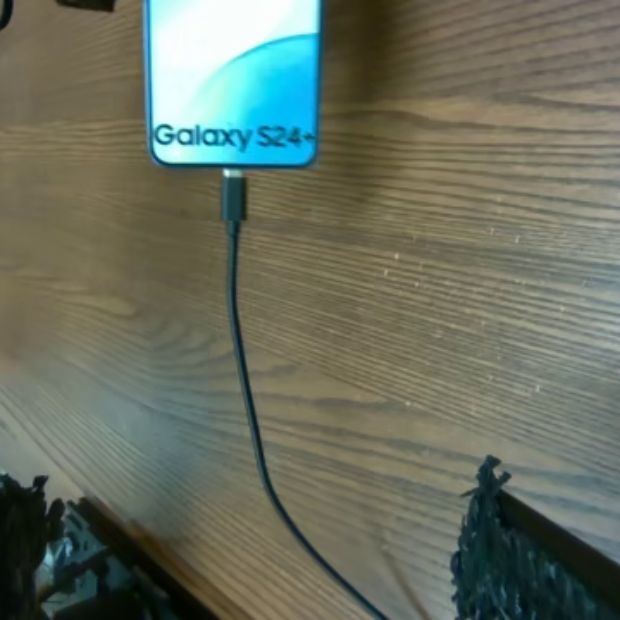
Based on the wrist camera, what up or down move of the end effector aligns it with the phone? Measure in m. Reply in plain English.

Looks like 0.073 metres up.

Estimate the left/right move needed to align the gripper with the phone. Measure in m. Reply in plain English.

Looks like 0.013 metres left.

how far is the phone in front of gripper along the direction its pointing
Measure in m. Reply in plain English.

Approximately 0.195 metres.

